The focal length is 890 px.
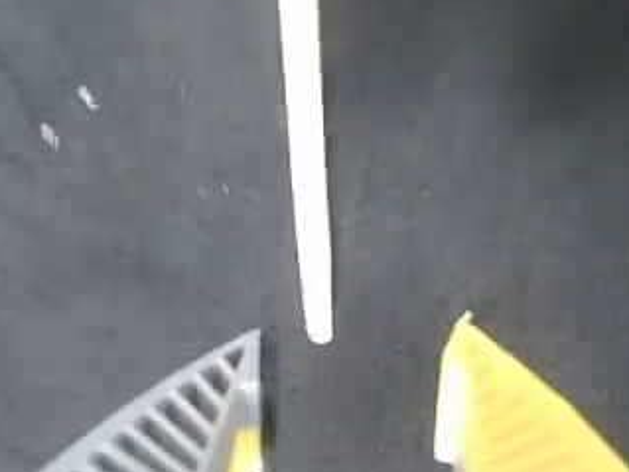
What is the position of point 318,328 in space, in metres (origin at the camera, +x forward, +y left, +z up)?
(0.178, -0.001, -0.018)

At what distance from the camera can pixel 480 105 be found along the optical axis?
15.4 cm

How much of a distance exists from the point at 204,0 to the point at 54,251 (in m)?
0.06

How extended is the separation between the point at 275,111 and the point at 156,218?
0.098ft

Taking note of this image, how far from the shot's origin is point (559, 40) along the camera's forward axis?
0.486 ft

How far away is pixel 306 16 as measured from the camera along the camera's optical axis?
0.464 feet

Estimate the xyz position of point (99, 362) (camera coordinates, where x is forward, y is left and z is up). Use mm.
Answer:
(178, 43, -25)

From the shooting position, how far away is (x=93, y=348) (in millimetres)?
176

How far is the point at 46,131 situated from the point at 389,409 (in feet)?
0.30

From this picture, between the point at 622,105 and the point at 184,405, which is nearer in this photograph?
the point at 184,405

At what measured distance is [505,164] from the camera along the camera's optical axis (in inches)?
6.34

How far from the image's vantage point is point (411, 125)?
0.507ft

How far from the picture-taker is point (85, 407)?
185 mm

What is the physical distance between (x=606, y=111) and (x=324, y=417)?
0.280 ft

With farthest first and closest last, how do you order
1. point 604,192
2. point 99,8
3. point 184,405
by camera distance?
point 604,192, point 99,8, point 184,405

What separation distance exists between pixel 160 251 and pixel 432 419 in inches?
2.83

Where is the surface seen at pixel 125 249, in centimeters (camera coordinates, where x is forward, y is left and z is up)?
(16.4, 3.5, -0.3)

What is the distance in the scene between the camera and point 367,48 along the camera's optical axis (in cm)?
14.6

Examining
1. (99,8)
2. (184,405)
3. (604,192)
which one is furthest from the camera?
(604,192)

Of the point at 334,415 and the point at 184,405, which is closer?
the point at 184,405

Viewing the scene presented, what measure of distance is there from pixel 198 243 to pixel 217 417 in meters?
0.06

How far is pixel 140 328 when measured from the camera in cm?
17.4

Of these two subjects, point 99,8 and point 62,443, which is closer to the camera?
point 99,8
